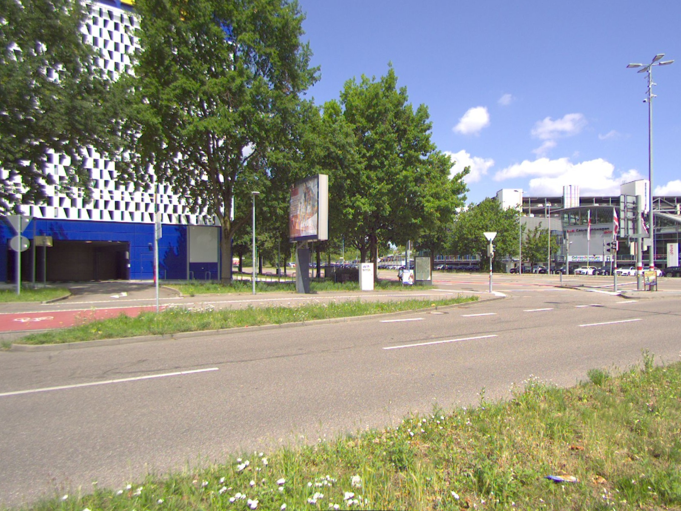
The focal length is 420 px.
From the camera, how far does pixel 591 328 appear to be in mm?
9351

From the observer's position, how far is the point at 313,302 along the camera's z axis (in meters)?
14.5

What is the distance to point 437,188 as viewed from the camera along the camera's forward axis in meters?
29.2

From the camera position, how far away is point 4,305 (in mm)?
14496

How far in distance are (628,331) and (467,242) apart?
62.5 m

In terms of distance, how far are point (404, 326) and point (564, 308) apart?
7.22 meters

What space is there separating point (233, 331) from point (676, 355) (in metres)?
8.39

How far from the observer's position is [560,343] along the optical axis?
25.0 feet

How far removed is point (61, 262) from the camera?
130ft

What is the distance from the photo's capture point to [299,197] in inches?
815

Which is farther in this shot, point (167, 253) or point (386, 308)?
point (167, 253)

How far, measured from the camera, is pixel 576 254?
74.6m

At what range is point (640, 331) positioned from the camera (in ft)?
29.2

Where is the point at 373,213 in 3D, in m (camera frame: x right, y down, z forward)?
(2.61, -3.12, 32.31)

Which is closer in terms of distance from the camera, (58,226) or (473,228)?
(58,226)

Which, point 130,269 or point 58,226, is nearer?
point 58,226

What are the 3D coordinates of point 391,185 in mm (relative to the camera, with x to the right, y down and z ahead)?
(3515, -4591, 28587)

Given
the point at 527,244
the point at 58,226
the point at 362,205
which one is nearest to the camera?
the point at 362,205

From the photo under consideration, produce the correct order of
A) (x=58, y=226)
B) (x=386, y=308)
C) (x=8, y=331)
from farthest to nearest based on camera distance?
(x=58, y=226)
(x=386, y=308)
(x=8, y=331)

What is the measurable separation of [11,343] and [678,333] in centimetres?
1344

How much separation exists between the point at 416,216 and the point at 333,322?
2027cm

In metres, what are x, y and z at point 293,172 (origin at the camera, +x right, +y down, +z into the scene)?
(-2.68, -4.65, 24.55)

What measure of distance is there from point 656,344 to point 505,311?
19.4ft
